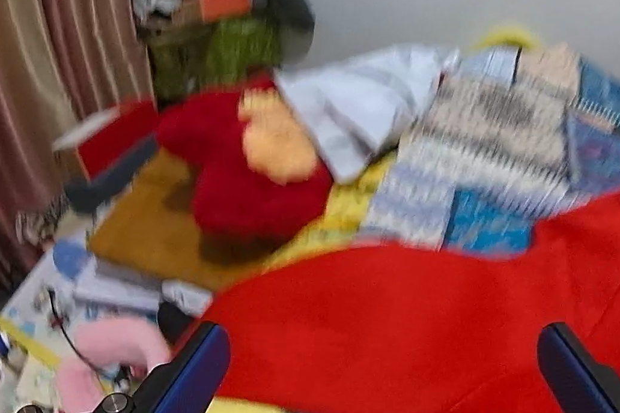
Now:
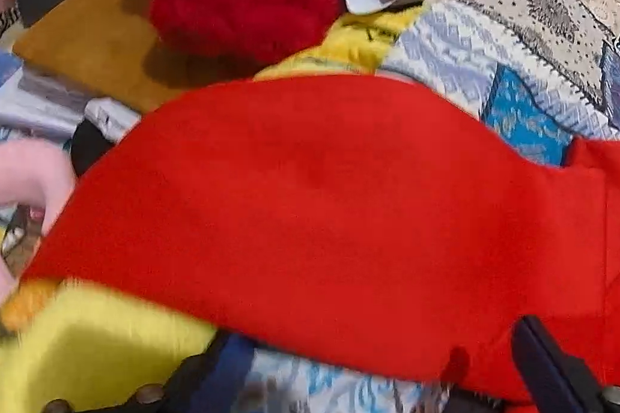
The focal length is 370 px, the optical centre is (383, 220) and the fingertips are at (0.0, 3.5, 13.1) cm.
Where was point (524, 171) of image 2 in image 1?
[488, 270]
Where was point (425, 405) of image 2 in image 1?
out of view
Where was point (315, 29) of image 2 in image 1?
[317, 201]
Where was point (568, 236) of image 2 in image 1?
[535, 307]
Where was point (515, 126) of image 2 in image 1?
[477, 236]
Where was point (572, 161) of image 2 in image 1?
[535, 243]
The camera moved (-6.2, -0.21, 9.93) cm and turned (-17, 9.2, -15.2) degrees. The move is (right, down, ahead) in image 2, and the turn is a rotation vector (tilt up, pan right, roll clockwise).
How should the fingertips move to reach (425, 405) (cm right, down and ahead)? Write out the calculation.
Match in image 1: out of view, so can't triangulate
Depth by eye ≈ 14.0 cm
Right of the camera ≈ 1.7 cm
Down from the camera ≈ 7.7 cm
Offset = (right, down, depth) - fingertips = (1.7, 7.7, 14.0) - (0.0, 3.5, 13.1) = (1.7, 4.2, 0.9) cm
Would closing now pinch that exact spot? no
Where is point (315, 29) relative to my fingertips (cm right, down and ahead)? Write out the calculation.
Match in image 1: (317, 201)
Lens distortion: too large to triangulate
Depth by eye ≈ 29.5 cm
Right of the camera ≈ -6.1 cm
Down from the camera ≈ -17.0 cm
Offset = (right, down, depth) - fingertips = (-6.1, -17.0, 29.5) - (0.0, 3.5, 13.1) = (-6.1, -20.5, 16.4) cm
Would closing now pinch that exact spot? no
